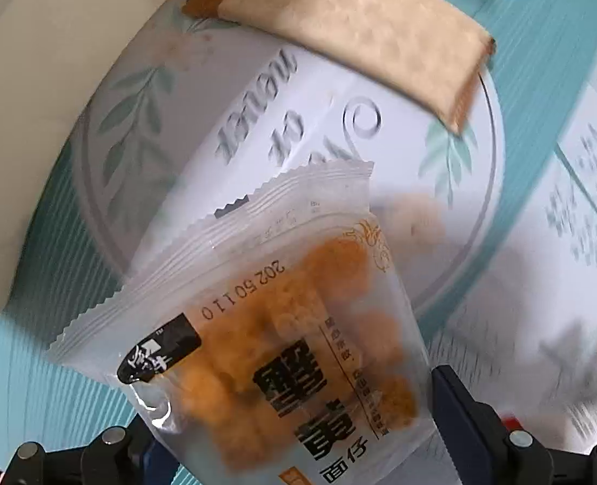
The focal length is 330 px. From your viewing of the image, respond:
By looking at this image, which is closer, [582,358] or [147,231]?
[147,231]

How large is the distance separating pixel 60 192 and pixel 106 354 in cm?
8.9

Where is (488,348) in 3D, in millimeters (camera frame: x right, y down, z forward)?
(109, 59, 163)

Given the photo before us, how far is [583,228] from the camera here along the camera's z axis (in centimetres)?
15.5

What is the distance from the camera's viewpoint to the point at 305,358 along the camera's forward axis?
8.1cm

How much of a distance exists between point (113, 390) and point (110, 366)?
95 millimetres

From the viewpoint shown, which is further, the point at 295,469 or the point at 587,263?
the point at 587,263

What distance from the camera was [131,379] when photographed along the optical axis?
6.9 centimetres

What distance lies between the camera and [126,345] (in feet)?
0.239

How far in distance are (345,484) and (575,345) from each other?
21.4 centimetres

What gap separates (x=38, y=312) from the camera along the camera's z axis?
0.127 m

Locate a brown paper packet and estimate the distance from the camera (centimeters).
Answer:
(354,28), 11.2 centimeters

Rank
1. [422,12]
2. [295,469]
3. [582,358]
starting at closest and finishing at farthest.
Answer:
[295,469], [422,12], [582,358]

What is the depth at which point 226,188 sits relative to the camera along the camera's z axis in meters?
0.128

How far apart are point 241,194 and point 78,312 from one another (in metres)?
0.096

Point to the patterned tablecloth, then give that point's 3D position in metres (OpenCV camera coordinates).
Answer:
(261, 94), at (-0.015, -0.059, 0.122)

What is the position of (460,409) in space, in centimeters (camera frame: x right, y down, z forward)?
(4.7, 4.7, 7.9)

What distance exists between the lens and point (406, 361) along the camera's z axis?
0.306ft

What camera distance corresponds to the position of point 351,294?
8.7 cm
